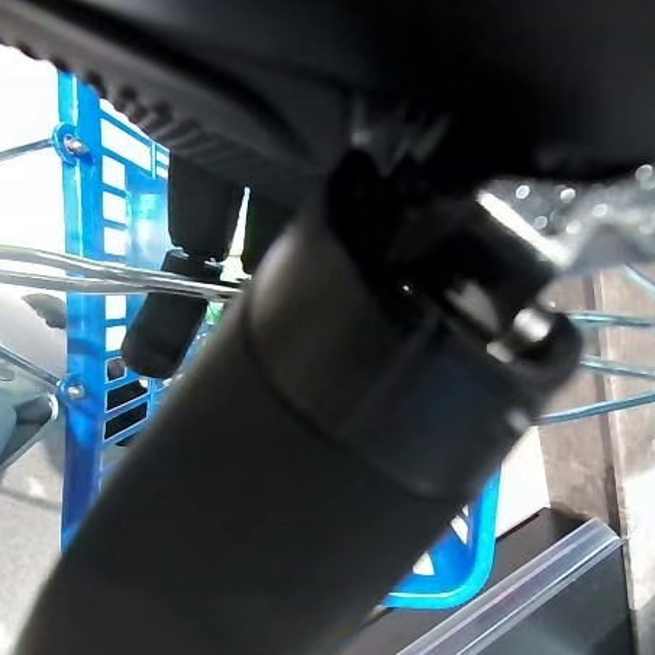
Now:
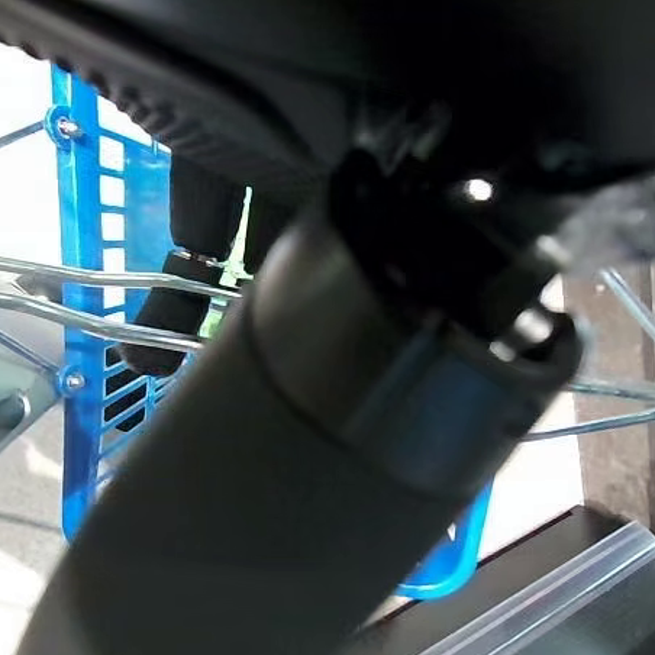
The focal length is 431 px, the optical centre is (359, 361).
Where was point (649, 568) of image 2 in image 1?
[610, 561]
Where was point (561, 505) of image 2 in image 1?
[530, 507]
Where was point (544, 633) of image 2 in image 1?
[514, 627]
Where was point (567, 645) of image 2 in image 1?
[536, 638]
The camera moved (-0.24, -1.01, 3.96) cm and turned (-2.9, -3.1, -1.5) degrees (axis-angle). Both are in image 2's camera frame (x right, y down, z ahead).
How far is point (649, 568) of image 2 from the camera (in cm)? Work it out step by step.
In image 1: (610, 561)
Lens distortion: small
With the camera's turn undone = (610, 561) rotated by (2.9, 3.1, 1.5) degrees = (631, 548)
Disparity in y = 548 - 568 = -20 px
Pixels from centre = 548 - 361 = 187 px
Depth = (focal length · move down - pixels from centre · move ahead) / disparity = (431 · (-1.01) - 187 · 3.96) / (-20) = (-435.31 - 740.52) / (-20) = -1175.83 / (-20) = 58.8 cm
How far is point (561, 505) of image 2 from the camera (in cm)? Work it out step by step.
In image 1: (530, 507)
Lens distortion: small
With the camera's turn undone = (530, 507) rotated by (2.9, 3.1, 1.5) degrees = (551, 491)
Disparity in y = 491 - 505 = -14 px
Pixels from centre = 491 - 361 = 130 px
Depth = (focal length · move down - pixels from centre · move ahead) / disparity = (431 · (-1.01) - 130 · 3.96) / (-14) = (-435.31 - 514.8) / (-14) = -950.11 / (-14) = 67.9 cm
